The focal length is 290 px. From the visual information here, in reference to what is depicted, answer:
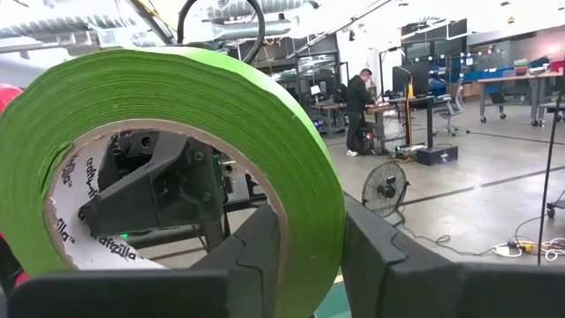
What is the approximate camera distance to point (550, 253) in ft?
6.650

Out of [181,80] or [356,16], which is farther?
[356,16]

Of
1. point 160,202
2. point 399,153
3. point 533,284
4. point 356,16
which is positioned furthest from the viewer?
point 356,16

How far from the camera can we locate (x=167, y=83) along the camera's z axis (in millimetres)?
76

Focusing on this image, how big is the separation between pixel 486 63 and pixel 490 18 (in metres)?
0.802

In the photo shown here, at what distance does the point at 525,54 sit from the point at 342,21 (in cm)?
351.3

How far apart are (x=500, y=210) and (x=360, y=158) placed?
8.403ft

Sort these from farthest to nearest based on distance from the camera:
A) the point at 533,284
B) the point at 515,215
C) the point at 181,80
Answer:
the point at 515,215, the point at 181,80, the point at 533,284

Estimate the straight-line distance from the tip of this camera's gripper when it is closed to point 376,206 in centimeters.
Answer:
284.8

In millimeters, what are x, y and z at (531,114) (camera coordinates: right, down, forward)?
(4693, -860, 5261)

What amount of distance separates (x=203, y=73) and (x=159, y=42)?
543.5 centimetres

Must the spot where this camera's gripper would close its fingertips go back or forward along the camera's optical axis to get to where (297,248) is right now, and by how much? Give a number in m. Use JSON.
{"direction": "back", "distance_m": 0.020}

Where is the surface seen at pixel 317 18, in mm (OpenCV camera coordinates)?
(690, -2621, 5233)

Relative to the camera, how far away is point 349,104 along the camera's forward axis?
4.879 metres

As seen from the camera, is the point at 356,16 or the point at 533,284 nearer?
the point at 533,284

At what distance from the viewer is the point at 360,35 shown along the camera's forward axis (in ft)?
18.188

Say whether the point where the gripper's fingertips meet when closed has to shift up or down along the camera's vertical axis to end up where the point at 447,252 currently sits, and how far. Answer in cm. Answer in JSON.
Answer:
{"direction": "down", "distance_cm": 69.7}

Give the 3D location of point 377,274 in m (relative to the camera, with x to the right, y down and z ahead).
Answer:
(0.023, 0.026, 0.066)

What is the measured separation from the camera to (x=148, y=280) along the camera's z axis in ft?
0.113

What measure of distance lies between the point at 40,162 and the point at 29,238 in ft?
0.096

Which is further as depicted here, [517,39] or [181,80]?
[517,39]

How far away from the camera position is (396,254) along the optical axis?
63 mm

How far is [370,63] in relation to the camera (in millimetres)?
5680

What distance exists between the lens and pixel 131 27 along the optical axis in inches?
177.78

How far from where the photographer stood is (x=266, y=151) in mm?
82

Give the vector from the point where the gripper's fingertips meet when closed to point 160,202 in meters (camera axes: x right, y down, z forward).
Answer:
(-0.072, 0.003, 0.036)
